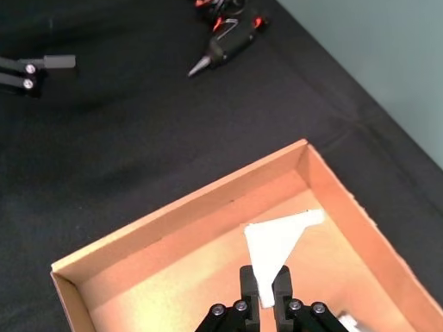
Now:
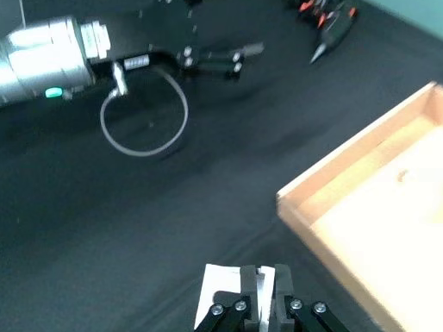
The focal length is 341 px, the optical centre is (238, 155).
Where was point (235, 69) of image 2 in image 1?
[25, 85]
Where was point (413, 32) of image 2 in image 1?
[322, 61]
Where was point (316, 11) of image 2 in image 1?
[212, 12]
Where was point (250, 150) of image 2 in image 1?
[68, 182]
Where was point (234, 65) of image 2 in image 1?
[23, 79]
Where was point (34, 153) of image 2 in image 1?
out of view
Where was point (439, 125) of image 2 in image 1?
[309, 189]
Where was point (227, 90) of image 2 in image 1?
[73, 92]
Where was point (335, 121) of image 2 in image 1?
[190, 160]
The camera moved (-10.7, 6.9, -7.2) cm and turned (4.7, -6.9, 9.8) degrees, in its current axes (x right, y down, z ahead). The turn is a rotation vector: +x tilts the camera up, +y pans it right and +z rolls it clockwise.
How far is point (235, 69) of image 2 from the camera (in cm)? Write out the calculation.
Match in image 1: (25, 85)
Lens distortion: small
With the camera's turn undone = (25, 85) rotated by (-4.7, 6.9, -9.8) degrees = (74, 148)
Disparity in x = 74 − 235 = -161 px
Pixels from centre = 74 − 238 = -164 px
Depth = (focal length × move right − pixels from centre × move ahead) ÷ disparity = (341 × (-10.7) − (-164) × (-7.2)) ÷ (-161) = (-3648.7 − 1180.8) ÷ (-161) = -4829.5 ÷ (-161) = 30.0 cm
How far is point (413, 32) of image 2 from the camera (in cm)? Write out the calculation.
Match in image 1: (322, 61)
Lens distortion: small
With the camera's turn undone = (322, 61) rotated by (-4.7, 6.9, -9.8) degrees = (349, 71)
Disparity in x = 349 − 413 = -64 px
Pixels from centre = 349 − 238 = 111 px
Depth = (focal length × move right − pixels from centre × move ahead) ÷ disparity = (341 × (-10.7) − 111 × (-7.2)) ÷ (-64) = (-3648.7 − (-799.2)) ÷ (-64) = -2849.5 ÷ (-64) = 44.5 cm
